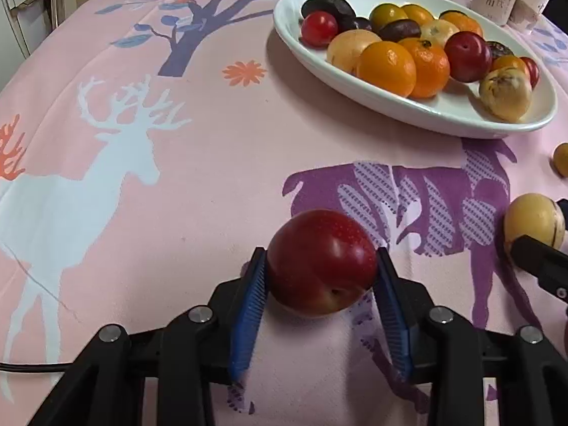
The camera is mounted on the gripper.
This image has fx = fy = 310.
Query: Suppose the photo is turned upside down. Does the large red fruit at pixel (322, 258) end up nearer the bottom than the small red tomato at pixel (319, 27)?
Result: no
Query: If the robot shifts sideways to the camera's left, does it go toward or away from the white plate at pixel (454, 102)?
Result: away from
